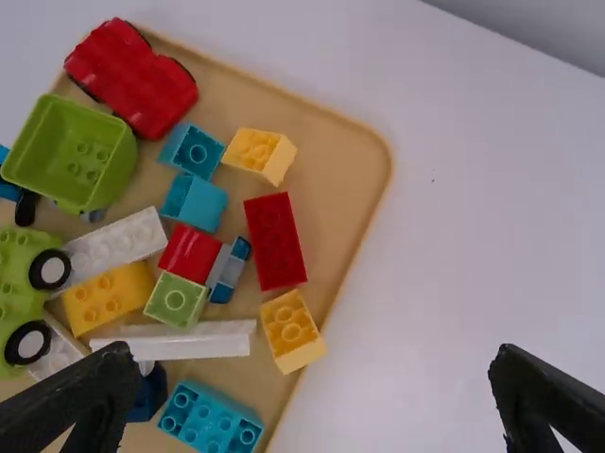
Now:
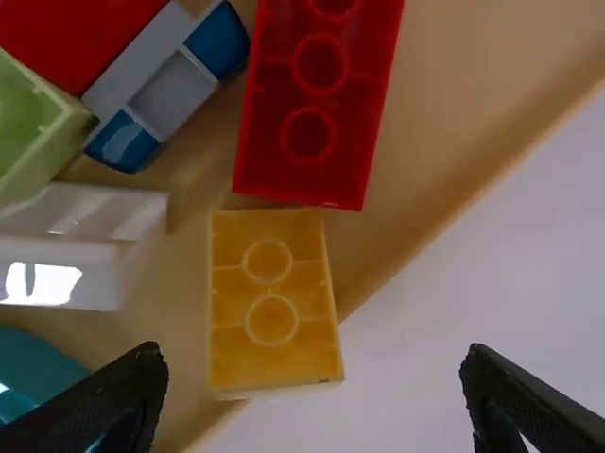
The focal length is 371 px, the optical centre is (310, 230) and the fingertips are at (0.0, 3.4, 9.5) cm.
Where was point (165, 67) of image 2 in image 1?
[227, 263]
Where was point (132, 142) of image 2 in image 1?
[223, 291]
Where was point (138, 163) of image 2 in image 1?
[227, 298]
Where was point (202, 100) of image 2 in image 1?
[242, 269]
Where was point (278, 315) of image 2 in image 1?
[294, 330]
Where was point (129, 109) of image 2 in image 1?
[219, 281]
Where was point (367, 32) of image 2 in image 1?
[285, 224]
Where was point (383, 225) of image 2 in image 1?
[328, 285]
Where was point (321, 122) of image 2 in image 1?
[284, 257]
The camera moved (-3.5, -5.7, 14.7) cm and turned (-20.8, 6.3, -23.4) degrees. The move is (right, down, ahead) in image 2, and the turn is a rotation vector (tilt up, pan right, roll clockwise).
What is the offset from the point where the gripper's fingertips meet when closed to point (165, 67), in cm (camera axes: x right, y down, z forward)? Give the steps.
In image 1: (227, 263)
Lens distortion: small
Corrected for the turn = (227, 263) rotated by (20.8, -6.3, 23.4) degrees = (200, 80)
Shift in x = 200 - 165 = 35 px
Pixels from centre = 200 - 310 = -110 px
Depth = (focal length × move right - pixels from centre × move ahead) / shift = (371 × (-3.5) - (-110) × 14.7) / 35 = (-1298.5 - (-1617)) / 35 = 318.5 / 35 = 9.1 cm
Right of the camera = (x - centre x) × depth / focal length = (165 - 310) × 9.1 / 371 = -3.6 cm
Down from the camera = (y - centre y) × depth / focal length = (67 - 230) × 9.1 / 371 = -4.0 cm
Offset = (right, down, depth) - fingertips = (-3.6, -4.0, 9.1) - (0.0, 3.4, 9.5) = (-3.6, -7.4, -0.4) cm
If I closed now, would that point be between the fingertips? no
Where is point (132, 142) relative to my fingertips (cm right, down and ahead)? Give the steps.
In image 1: (223, 291)
Lens distortion: small
Corrected for the turn = (223, 291) rotated by (20.8, -6.3, 23.4) degrees = (187, 107)
Shift in x = 187 - 132 = 55 px
Pixels from centre = 187 - 310 = -123 px
Depth = (focal length × move right - pixels from centre × move ahead) / shift = (371 × (-3.5) - (-123) × 14.7) / 55 = (-1298.5 - (-1808.1)) / 55 = 509.6 / 55 = 9.3 cm
Right of the camera = (x - centre x) × depth / focal length = (132 - 310) × 9.3 / 371 = -4.5 cm
Down from the camera = (y - centre y) × depth / focal length = (142 - 230) × 9.3 / 371 = -2.2 cm
Offset = (right, down, depth) - fingertips = (-4.5, -2.2, 9.3) - (0.0, 3.4, 9.5) = (-4.5, -5.6, -0.2) cm
If I closed now, would that point be between the fingertips? no
